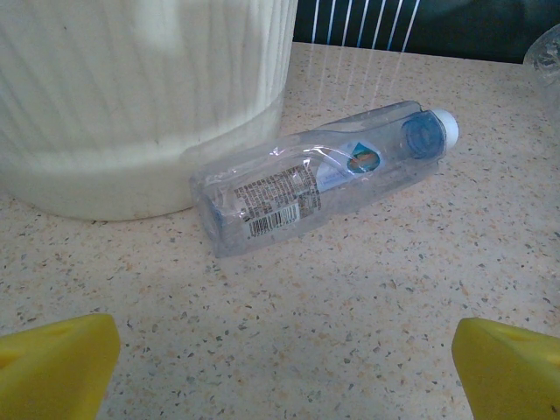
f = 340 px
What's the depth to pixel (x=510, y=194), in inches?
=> about 9.6 inches
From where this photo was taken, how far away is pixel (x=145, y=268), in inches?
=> about 7.5 inches
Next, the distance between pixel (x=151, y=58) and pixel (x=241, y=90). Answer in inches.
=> about 2.1 inches
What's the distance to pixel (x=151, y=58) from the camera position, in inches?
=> about 5.5 inches
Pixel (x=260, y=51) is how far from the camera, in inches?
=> about 7.0 inches
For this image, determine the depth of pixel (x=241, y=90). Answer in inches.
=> about 7.2 inches
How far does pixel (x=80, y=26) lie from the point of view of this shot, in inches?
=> about 4.8 inches
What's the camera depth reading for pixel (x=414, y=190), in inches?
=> about 9.6 inches
